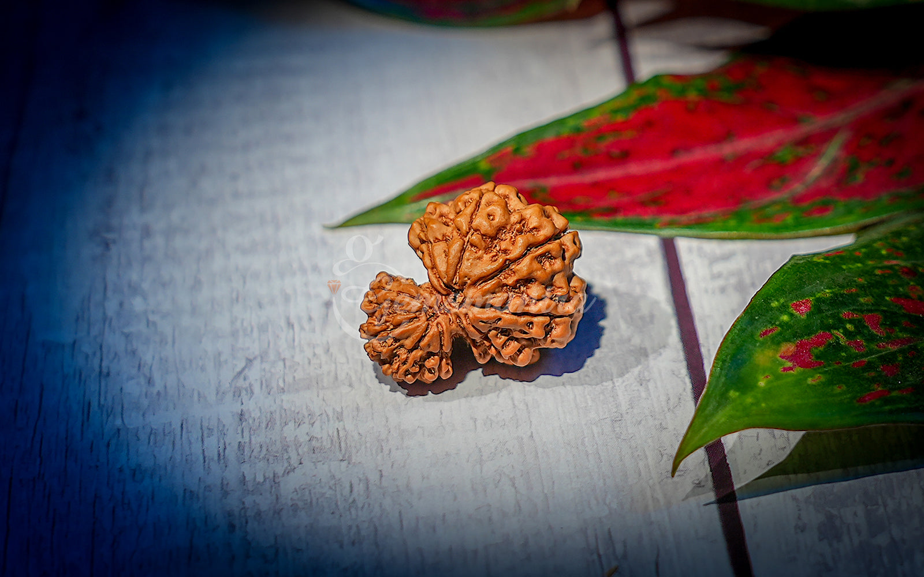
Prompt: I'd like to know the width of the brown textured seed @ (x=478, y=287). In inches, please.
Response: 1.0 inches.

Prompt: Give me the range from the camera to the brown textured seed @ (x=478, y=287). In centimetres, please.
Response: 13.4 centimetres.

